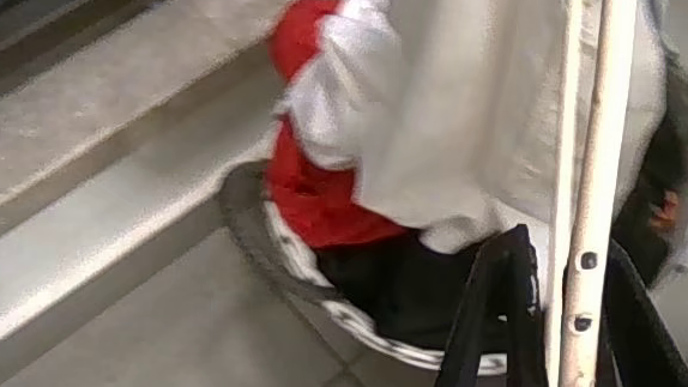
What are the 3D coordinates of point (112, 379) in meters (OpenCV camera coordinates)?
(-0.259, 0.213, 0.922)

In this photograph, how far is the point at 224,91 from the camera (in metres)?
0.803

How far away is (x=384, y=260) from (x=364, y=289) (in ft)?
0.089

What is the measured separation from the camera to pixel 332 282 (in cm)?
62.5

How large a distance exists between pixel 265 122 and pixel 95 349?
0.326 meters

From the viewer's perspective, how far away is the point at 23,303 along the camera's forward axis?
0.885 m

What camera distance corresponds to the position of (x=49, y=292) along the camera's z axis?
89.2 cm

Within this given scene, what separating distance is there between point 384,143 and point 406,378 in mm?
466

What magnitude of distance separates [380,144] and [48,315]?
55.3cm

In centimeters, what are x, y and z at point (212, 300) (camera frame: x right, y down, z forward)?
(-15.2, 12.9, 95.6)

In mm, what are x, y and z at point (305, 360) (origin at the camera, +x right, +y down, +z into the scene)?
(-43, 194, 910)

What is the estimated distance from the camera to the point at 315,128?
578 mm

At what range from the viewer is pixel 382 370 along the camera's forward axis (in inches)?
35.20

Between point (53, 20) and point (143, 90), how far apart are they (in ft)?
0.288

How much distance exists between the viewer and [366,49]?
0.511 m

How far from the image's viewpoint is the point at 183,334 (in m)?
0.939

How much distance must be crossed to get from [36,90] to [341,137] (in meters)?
0.334

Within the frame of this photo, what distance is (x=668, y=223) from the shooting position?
630 mm
